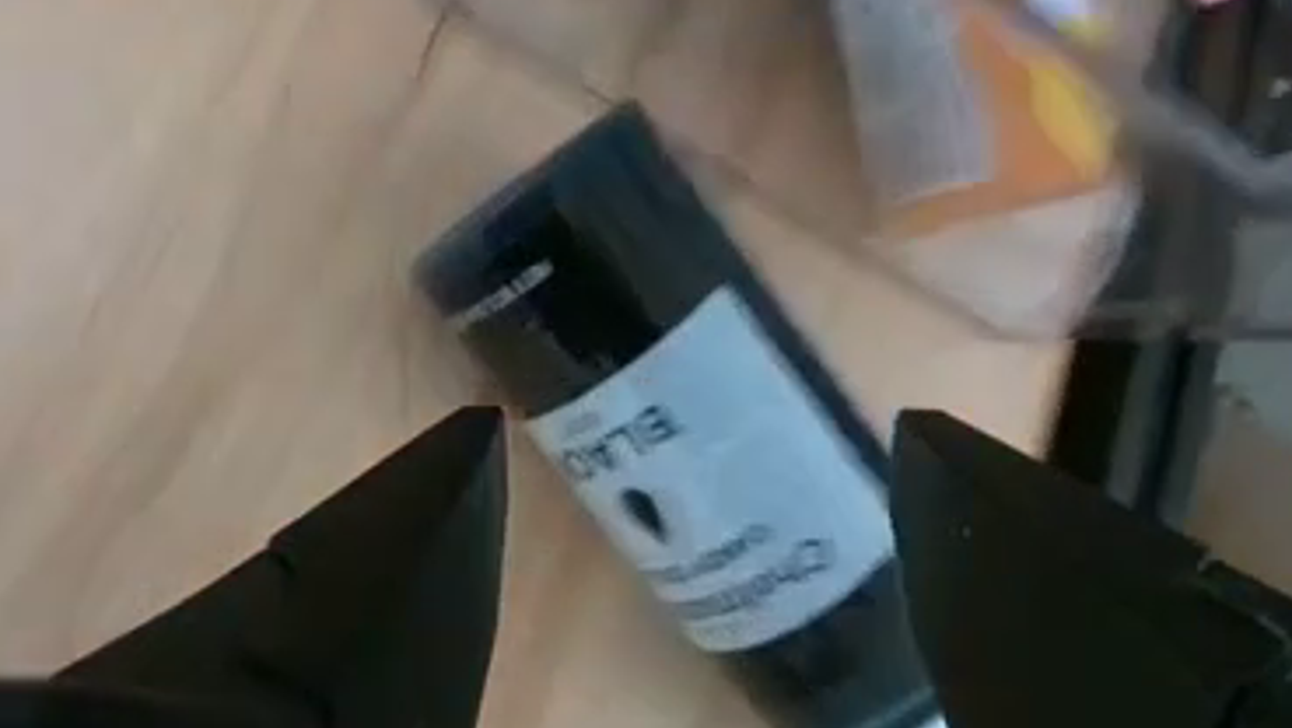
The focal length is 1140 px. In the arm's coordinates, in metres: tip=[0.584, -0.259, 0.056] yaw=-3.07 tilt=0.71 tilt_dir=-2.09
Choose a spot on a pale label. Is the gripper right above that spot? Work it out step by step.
Pale label: at (684, 463)
Going straight down, the gripper lands at: (584, 473)
Offset right in the picture ~ 0.011 m
Offset up in the picture ~ 0.001 m
Picture right, in the arm's axes = (cos(yaw), sin(yaw)) = (cos(-3.07), sin(-3.07)) = (-0.997, -0.072)
Picture up, in the arm's axes = (-sin(yaw), cos(yaw)) = (0.072, -0.997)
Move = offset right * picture right + offset up * picture up = 0.011 * (-0.997, -0.072) + 0.001 * (0.072, -0.997) = (-0.011, -0.002) m
New position = tip + move = (0.584, -0.259) + (-0.011, -0.002) = (0.573, -0.261) m
Distance to move = sqrt((-0.011)**2 + (-0.002)**2) = 0.011 m
Lined up (within 0.02 m)? 0.011 < 0.02, so yes
